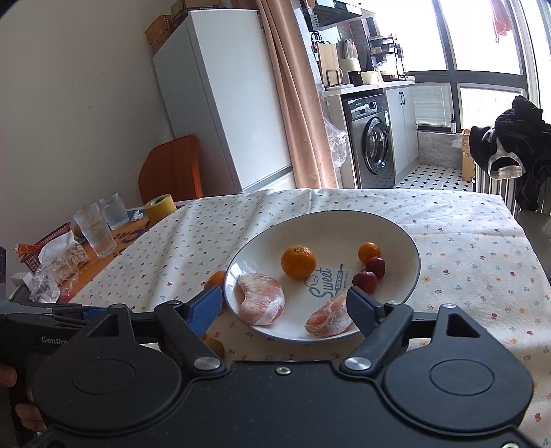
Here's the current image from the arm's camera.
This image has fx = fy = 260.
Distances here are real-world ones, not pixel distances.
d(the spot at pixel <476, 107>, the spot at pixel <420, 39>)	0.889 metres
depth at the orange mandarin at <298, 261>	0.280 metres
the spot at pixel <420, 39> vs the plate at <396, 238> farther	the spot at pixel <420, 39>
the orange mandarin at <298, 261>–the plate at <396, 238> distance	0.114 metres
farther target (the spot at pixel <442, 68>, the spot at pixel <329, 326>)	the spot at pixel <442, 68>
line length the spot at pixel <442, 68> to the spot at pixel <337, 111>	1.548 metres
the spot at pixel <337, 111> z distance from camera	1.471 metres
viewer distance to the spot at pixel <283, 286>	0.287 metres
